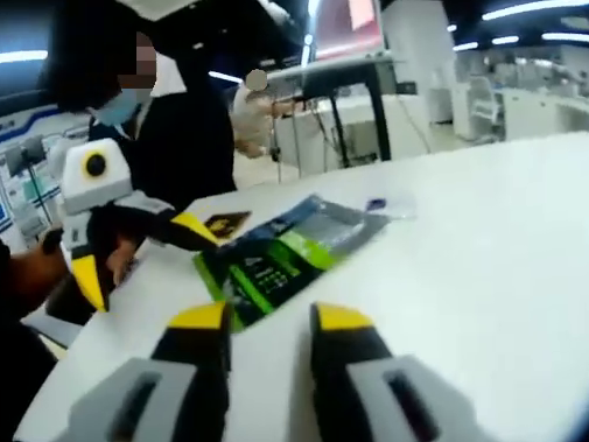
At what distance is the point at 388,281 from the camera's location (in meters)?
0.164

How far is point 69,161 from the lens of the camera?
0.149 m

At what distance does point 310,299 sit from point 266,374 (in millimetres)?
62

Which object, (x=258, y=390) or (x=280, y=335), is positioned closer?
(x=258, y=390)

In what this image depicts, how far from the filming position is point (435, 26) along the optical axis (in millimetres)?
2870

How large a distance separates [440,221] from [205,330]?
0.715 ft

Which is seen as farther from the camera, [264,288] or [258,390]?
[264,288]

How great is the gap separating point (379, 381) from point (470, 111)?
3.626 m

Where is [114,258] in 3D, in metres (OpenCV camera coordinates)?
(-0.178, 0.042, 0.196)

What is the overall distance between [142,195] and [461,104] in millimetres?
3755

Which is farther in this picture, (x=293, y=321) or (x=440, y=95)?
(x=440, y=95)

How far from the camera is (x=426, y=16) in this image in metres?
2.817

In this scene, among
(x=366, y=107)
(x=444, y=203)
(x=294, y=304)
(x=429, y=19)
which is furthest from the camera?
(x=429, y=19)

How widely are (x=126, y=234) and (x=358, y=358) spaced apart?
0.823ft

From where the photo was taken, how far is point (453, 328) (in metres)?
0.115

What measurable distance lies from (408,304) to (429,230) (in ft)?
0.296

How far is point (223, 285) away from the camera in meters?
0.189

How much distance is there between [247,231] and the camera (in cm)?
26.5

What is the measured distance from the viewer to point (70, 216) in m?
0.160

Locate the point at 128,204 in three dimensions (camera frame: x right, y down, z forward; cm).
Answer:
(-16.1, -1.3, 19.9)

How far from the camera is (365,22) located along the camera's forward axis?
36.2 cm

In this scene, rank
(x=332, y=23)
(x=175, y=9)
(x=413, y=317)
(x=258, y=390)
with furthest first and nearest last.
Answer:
(x=175, y=9), (x=332, y=23), (x=413, y=317), (x=258, y=390)

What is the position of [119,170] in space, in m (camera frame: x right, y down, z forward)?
(-0.178, -0.048, 0.200)
